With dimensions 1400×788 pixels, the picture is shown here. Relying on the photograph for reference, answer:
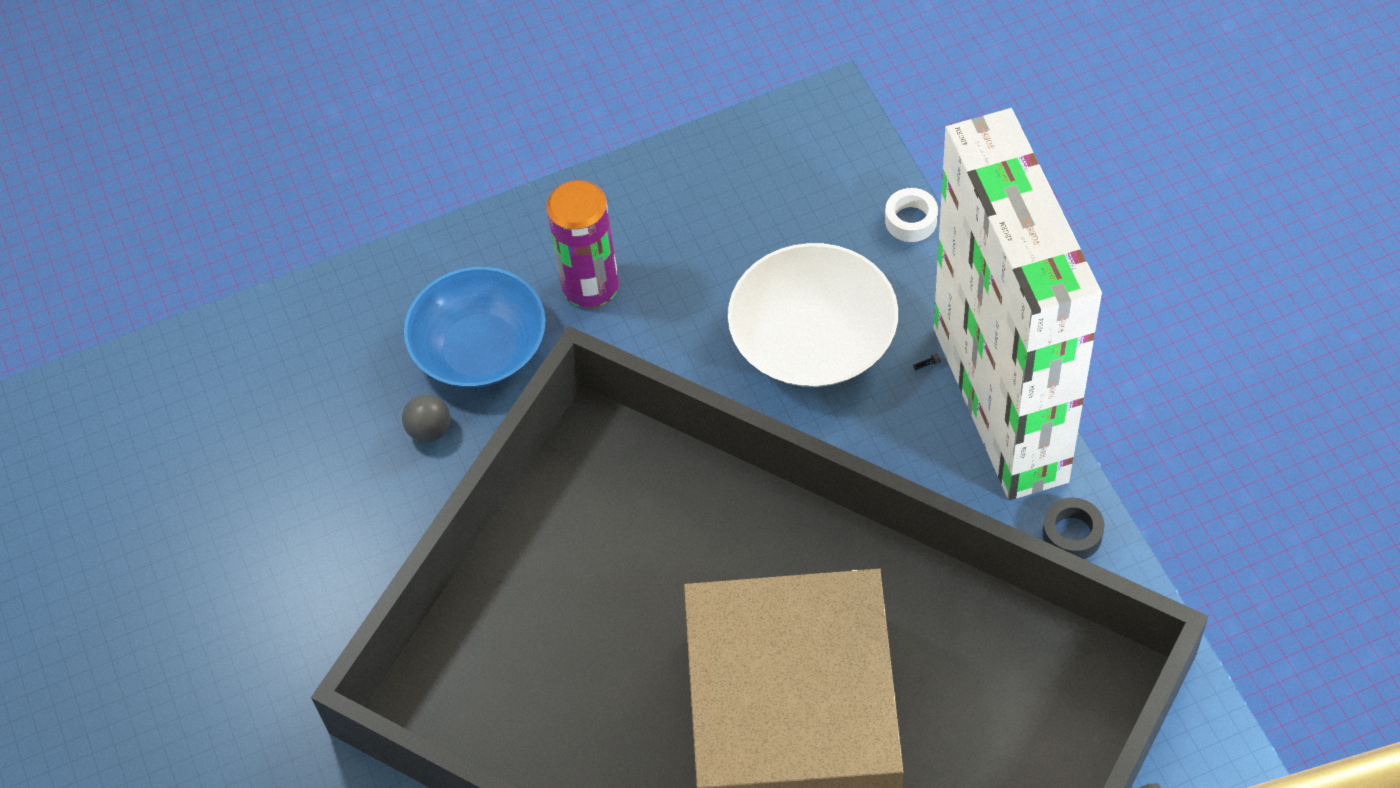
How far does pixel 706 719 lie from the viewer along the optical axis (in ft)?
5.785

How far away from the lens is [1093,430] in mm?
2982

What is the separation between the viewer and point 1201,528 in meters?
2.898

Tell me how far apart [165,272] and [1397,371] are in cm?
170.1

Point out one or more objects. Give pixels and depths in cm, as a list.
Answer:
- can [583, 243]: 198.7 cm

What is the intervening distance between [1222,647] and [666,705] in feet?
3.816

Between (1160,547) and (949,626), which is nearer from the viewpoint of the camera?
(949,626)

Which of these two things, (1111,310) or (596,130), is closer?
(1111,310)

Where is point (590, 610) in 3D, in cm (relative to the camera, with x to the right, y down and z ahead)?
(-9.3, 18.4, 191.7)

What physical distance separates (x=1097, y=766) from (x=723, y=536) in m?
0.371

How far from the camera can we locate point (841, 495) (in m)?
1.939

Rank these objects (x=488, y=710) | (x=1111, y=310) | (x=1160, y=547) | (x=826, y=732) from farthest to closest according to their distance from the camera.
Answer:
(x=1111, y=310) > (x=1160, y=547) > (x=488, y=710) > (x=826, y=732)

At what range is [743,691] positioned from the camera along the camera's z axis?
177.4cm

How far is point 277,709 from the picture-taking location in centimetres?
188.8

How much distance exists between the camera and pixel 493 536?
1959mm

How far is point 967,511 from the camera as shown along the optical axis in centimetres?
186.4

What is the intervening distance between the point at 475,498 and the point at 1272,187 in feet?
5.391

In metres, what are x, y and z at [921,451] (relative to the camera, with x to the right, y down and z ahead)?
(0.194, 0.050, 1.982)
